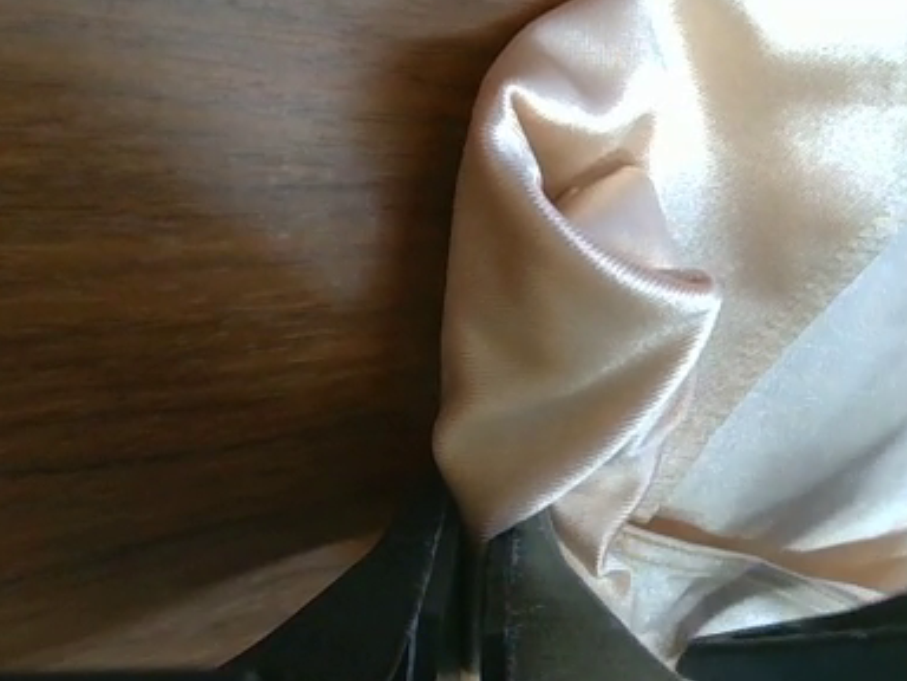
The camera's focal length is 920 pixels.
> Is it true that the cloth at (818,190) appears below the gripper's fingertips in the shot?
no
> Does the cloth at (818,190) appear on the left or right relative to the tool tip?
right
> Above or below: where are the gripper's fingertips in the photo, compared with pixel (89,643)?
above
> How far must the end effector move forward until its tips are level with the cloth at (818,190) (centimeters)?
3.5 cm
